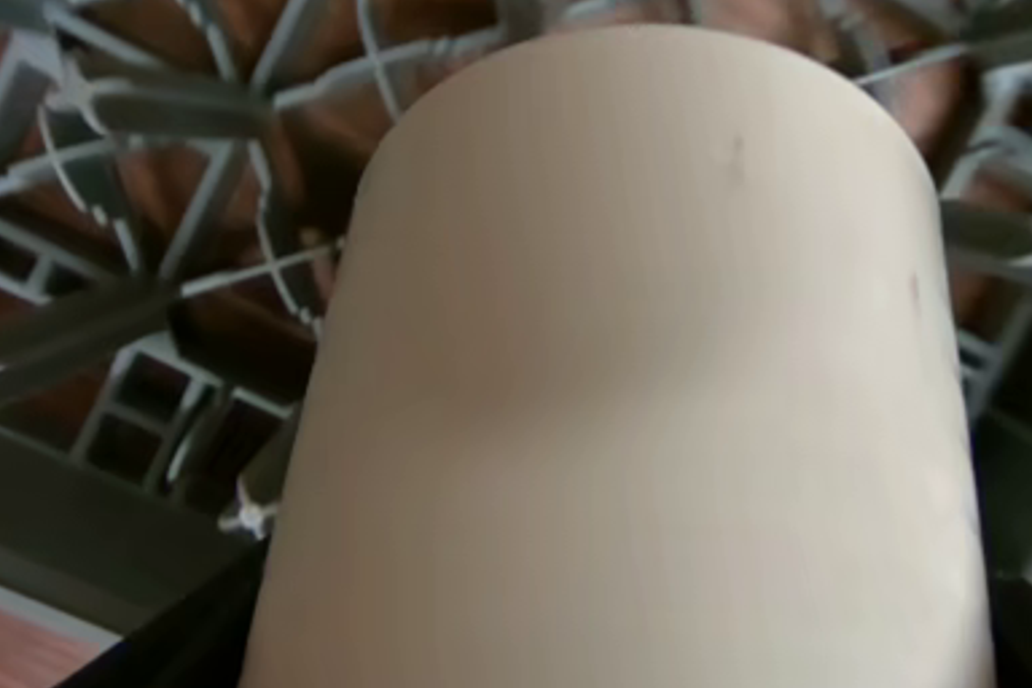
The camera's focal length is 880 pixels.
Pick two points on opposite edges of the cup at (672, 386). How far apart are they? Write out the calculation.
Real size ≈ 6.1 cm
Endpoints: (310, 386), (960, 386)
Size in pixels = 960 - 310 = 650 px
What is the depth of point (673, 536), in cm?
6.2
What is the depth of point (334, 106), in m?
0.209
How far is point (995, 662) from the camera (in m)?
0.072
